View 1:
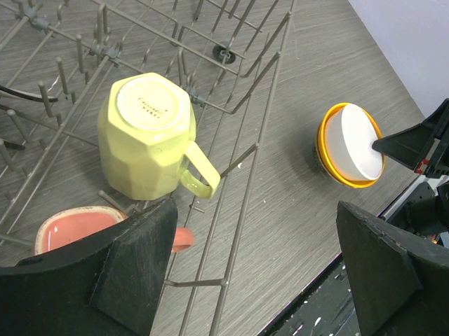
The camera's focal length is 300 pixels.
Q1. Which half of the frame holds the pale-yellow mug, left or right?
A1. left

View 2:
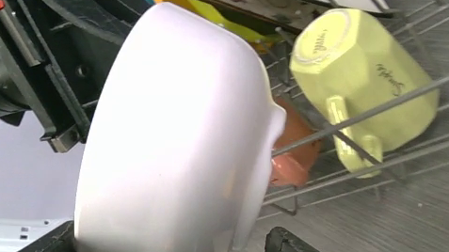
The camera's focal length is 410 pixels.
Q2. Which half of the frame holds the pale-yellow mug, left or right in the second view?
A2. right

